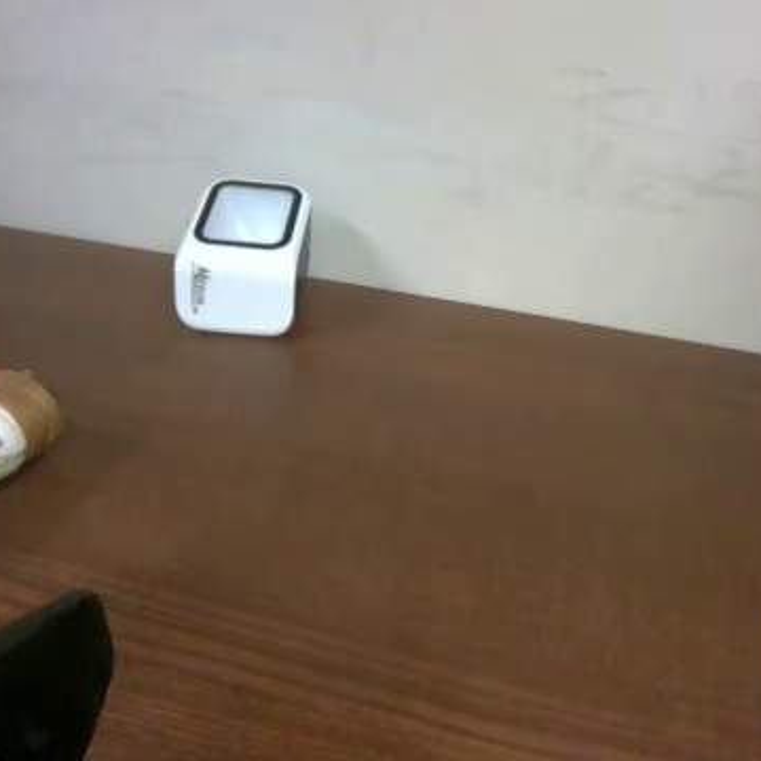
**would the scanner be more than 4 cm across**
Yep

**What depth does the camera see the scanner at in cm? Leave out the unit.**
51.2

